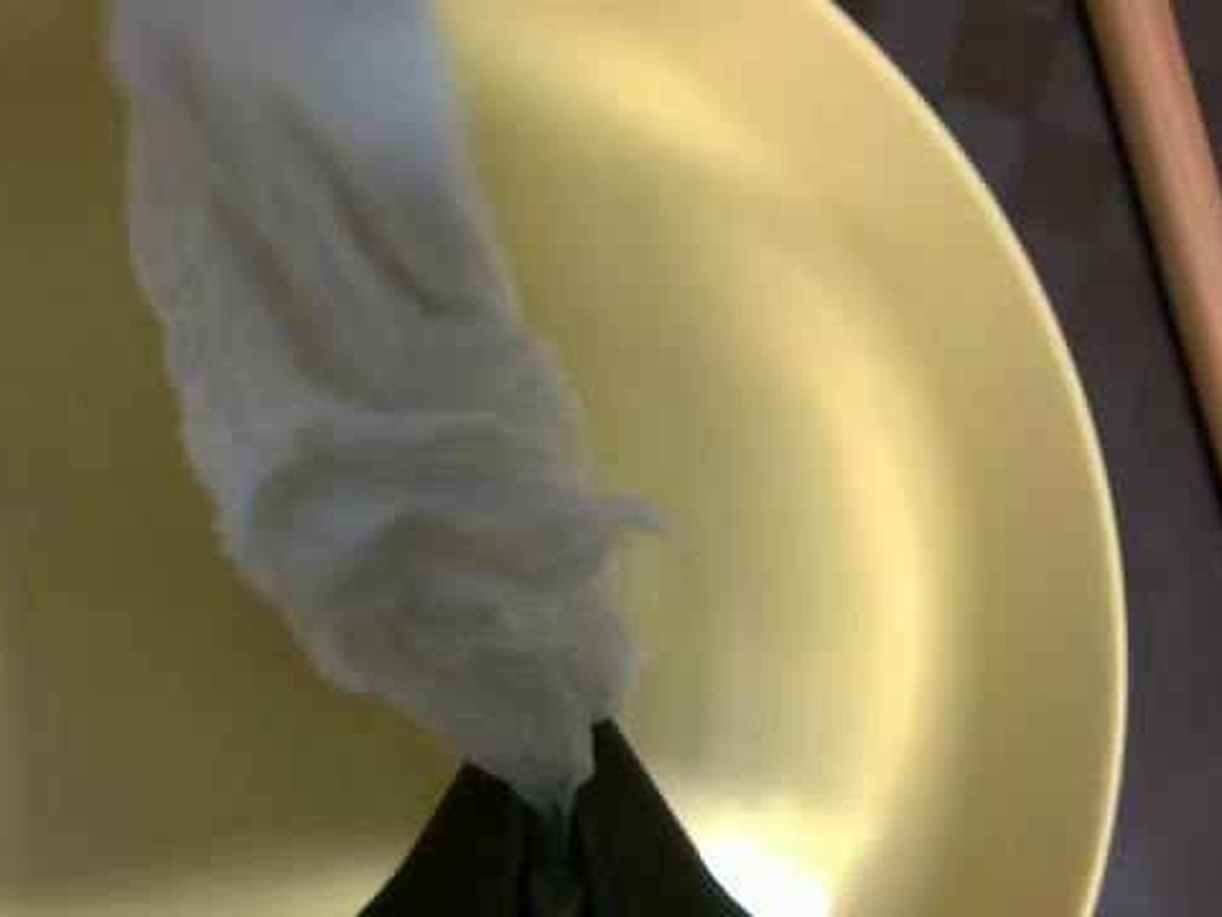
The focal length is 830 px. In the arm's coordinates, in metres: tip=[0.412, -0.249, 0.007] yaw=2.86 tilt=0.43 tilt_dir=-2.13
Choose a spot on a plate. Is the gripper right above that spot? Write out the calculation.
Plate: pixel (42, 734)
Where the gripper would land: (529, 734)
Gap right in the image ≈ -0.057 m
Gap up in the image ≈ 0.001 m
Image right, in the arm's axes = (cos(yaw), sin(yaw)) = (cos(2.86), sin(2.86)) = (-0.961, 0.278)
Image up, in the arm's axes = (-sin(yaw), cos(yaw)) = (-0.278, -0.961)
Move = gap right × image right + gap up × image up = -0.057 × (-0.961, 0.278) + 0.001 × (-0.278, -0.961) = (0.054, -0.017) m
Target = tip + move = (0.412, -0.249) + (0.054, -0.017) = (0.466, -0.266) m
Distance to move = √(0.054² + (-0.017)²) = 0.057 m
Lined up (within 0.02 m)? 0.057 ≥ 0.02, so no
